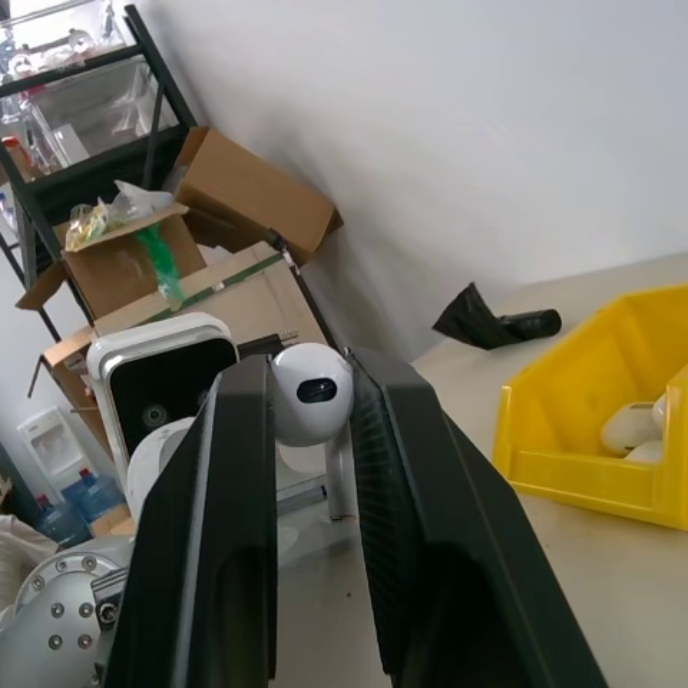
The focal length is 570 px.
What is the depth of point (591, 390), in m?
0.411
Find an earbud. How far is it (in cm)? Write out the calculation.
Pixel: (311, 390)
Edges: (309, 342), (317, 444)
Size in pixels = sqrt((317 - 309)^2 + (444 - 342)^2) = 102 px
Actual size ≈ 1.8 cm
Depth = focal length * actual size / size in pixels = 570 * 1.8 / 102 = 10.1 cm
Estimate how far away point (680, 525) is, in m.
0.277
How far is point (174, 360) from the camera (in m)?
0.183
